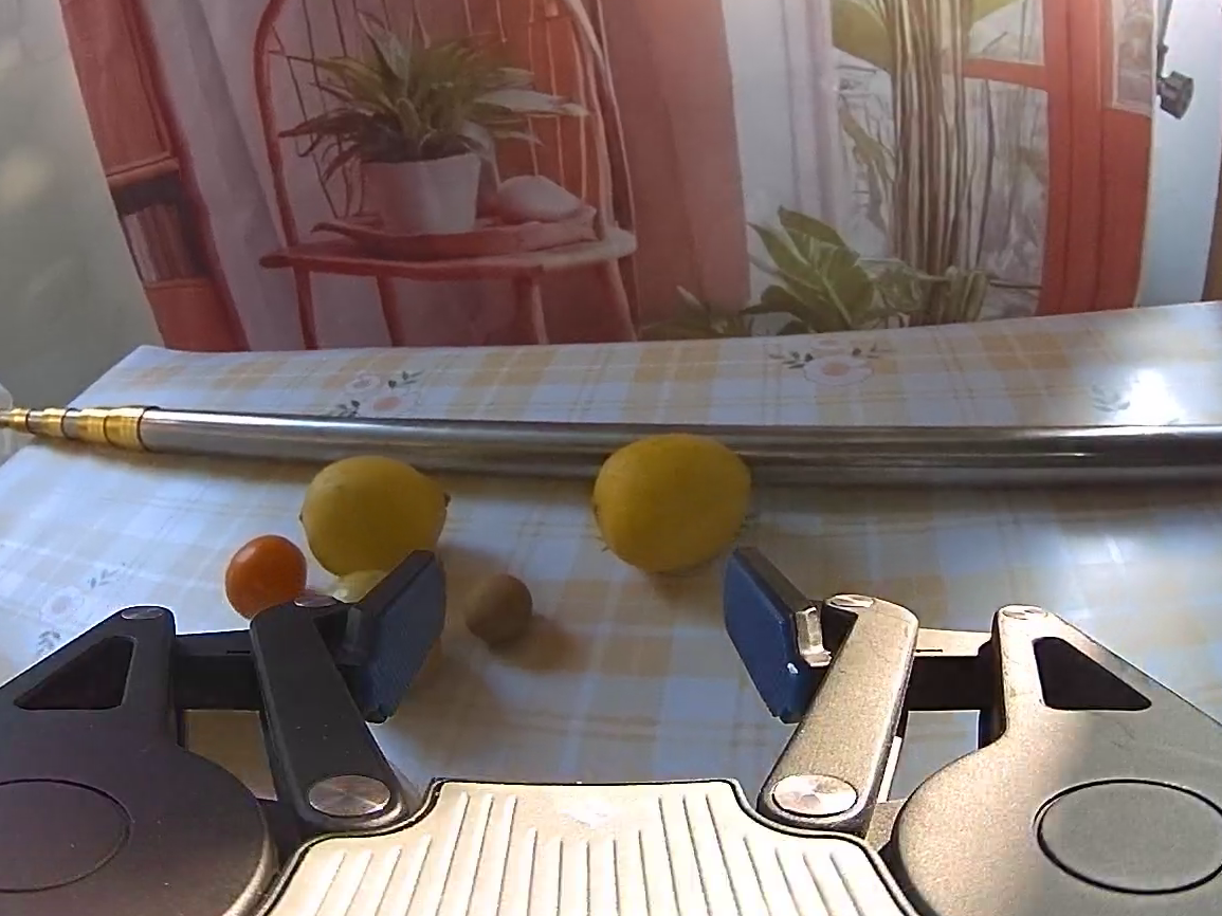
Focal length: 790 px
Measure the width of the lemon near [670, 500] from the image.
about 2.4 inches

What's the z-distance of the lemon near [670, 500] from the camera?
about 11.6 inches

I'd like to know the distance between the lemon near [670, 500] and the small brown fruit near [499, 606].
about 3.0 inches

